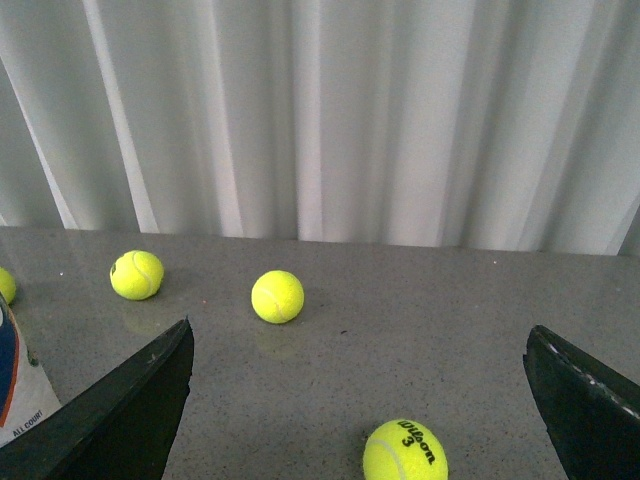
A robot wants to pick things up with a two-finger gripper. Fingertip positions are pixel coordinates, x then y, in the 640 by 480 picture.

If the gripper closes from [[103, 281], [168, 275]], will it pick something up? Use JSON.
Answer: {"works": true}

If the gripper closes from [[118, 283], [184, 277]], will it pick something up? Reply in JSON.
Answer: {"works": false, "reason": "finger_hits_object"}

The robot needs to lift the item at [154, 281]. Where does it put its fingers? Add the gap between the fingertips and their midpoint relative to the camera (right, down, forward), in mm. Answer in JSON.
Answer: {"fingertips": [[107, 281], [165, 273]], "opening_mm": 77, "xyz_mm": [-259, 46, 560]}

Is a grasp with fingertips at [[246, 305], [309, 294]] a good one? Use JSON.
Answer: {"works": true}

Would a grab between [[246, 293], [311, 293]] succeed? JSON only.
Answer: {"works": true}

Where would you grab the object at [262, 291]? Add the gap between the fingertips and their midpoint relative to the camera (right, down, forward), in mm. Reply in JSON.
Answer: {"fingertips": [[247, 301], [308, 297]], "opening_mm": 80, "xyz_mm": [-56, 71, 522]}

